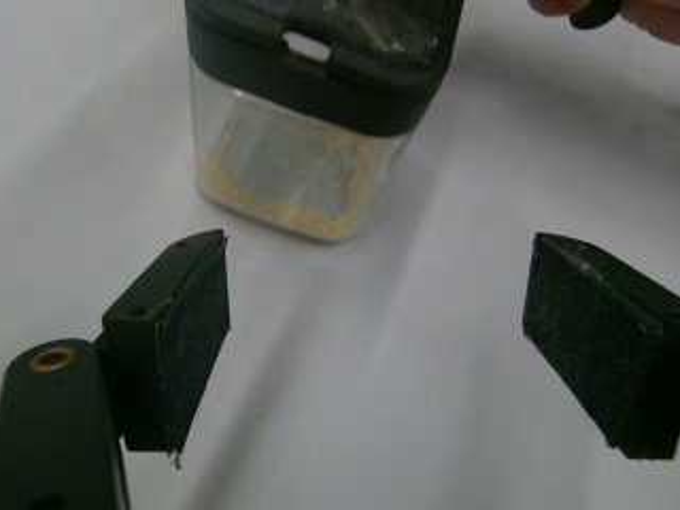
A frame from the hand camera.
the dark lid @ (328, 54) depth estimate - 12 cm.
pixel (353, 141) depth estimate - 13 cm.
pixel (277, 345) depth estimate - 17 cm.
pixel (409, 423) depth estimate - 16 cm.
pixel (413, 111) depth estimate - 12 cm.
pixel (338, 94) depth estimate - 12 cm.
